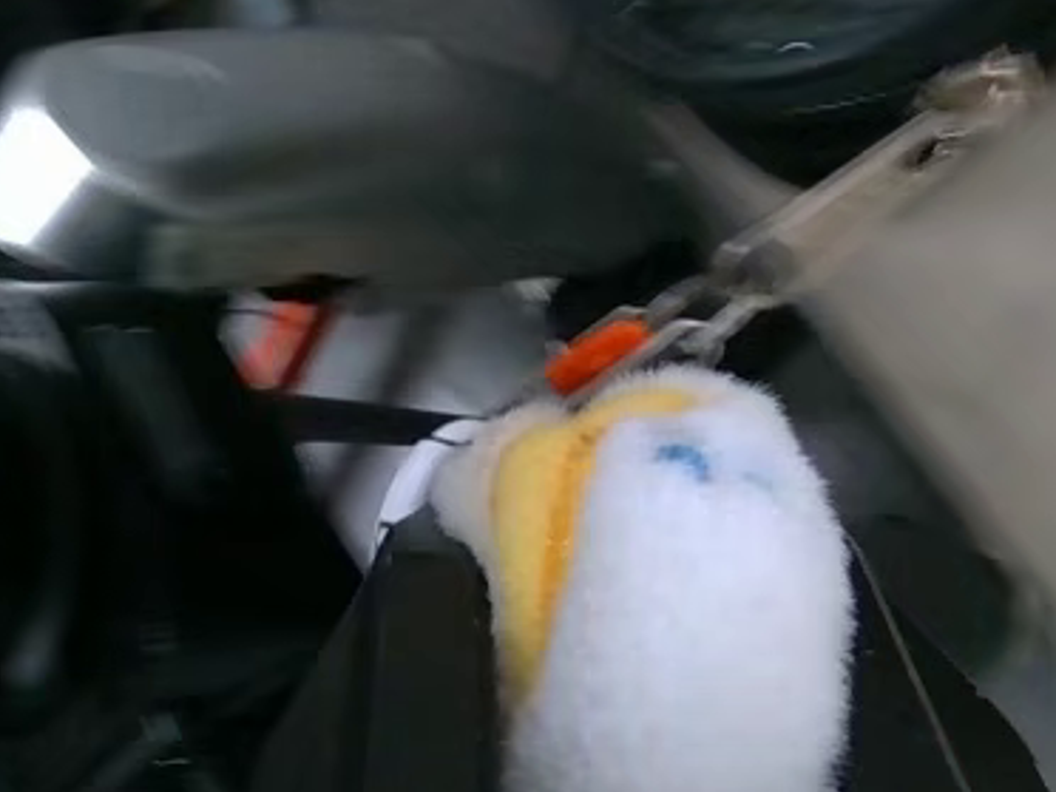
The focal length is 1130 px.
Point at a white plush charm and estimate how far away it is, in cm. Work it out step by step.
Pixel: (654, 535)
Endpoints: (503, 772), (845, 718)
Apparent size = √((845 − 503)² + (772 − 718)²) = 346 px
Real size ≈ 2.0 cm
Distance from the camera = focal length × real size ÷ apparent size = 1130 × 2.0 ÷ 346 = 6.5 cm
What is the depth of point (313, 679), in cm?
7.2
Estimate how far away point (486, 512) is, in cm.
7.8
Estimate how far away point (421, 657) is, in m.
0.069
